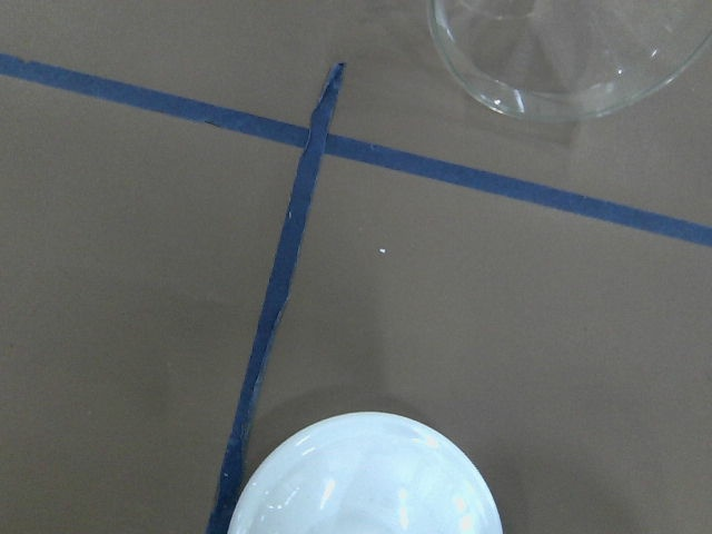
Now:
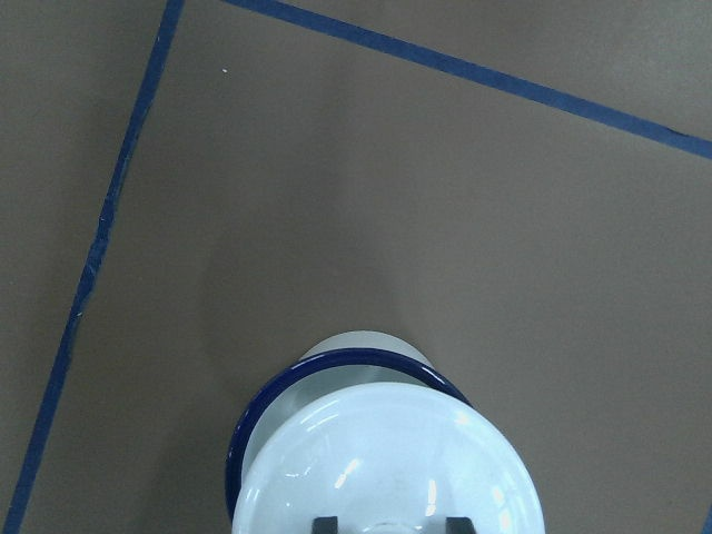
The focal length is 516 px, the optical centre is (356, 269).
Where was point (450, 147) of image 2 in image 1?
[668, 322]
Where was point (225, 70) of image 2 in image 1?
[382, 250]
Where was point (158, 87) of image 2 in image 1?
[289, 276]
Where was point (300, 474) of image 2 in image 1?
out of view
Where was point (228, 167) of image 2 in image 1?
[395, 376]
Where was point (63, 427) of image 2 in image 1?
out of view
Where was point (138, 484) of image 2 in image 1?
out of view
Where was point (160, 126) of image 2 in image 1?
[297, 329]
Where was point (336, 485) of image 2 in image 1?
out of view
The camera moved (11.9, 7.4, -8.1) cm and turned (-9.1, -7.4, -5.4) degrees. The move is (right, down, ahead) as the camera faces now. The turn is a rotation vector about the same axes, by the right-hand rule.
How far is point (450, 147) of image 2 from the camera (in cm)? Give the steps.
In image 1: (668, 322)
Lens distortion: small
With the camera's turn undone = (668, 322) rotated by (9.1, 7.4, 5.4) degrees = (761, 276)
Shift in x = 761 - 450 = 311 px
Pixels from centre = 761 - 356 = 405 px
Depth = (focal length * move right - pixels from centre * move ahead) / shift = (516 * 11.9 - 405 * (-8.1)) / 311 = (6140.4 - (-3280.5)) / 311 = 9420.9 / 311 = 30.3 cm
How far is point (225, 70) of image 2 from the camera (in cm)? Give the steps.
In image 1: (382, 250)
Lens distortion: small
With the camera's turn undone = (382, 250) rotated by (9.1, 7.4, 5.4) degrees = (456, 172)
Shift in x = 456 - 225 = 231 px
Pixels from centre = 456 - 356 = 100 px
Depth = (focal length * move right - pixels from centre * move ahead) / shift = (516 * 11.9 - 100 * (-8.1)) / 231 = (6140.4 - (-810)) / 231 = 6950.4 / 231 = 30.1 cm
